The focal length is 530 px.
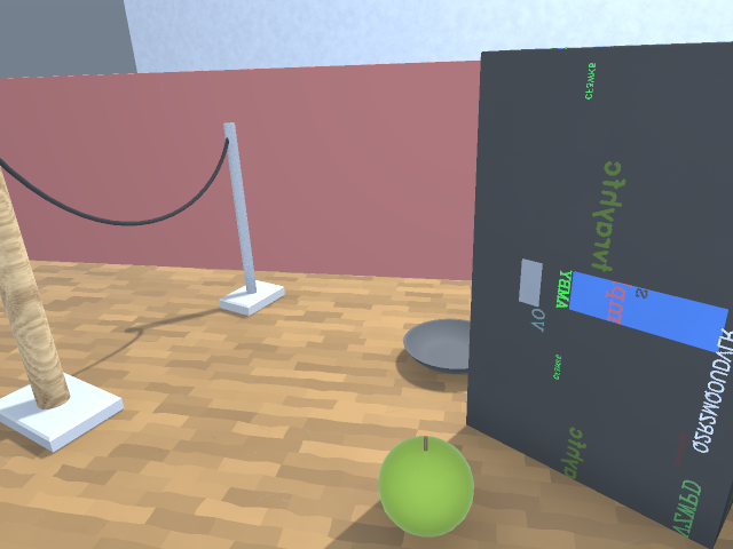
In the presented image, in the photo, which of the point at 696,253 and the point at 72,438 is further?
the point at 72,438

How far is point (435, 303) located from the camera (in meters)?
0.679

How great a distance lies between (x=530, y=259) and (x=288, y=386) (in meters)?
0.275

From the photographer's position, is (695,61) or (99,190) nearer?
(695,61)

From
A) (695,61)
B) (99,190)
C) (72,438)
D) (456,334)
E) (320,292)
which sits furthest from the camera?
(99,190)

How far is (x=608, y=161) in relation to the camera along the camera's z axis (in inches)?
12.14

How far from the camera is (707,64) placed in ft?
0.858

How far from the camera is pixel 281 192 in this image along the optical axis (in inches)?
36.79

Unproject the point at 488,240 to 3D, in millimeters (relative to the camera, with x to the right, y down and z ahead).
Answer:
(88, -24, 384)

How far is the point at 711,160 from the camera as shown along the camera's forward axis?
272 millimetres

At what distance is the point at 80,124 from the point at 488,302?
0.881m

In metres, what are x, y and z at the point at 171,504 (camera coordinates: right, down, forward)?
(-0.143, 0.168, 0.389)

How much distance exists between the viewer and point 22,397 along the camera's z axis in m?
0.497

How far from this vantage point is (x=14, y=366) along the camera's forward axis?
22.73 inches

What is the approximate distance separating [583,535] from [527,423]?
8.5 cm

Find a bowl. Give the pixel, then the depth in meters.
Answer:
(440, 344), 0.576 meters

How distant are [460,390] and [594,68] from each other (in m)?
0.308

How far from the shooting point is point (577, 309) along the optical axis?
0.351 meters
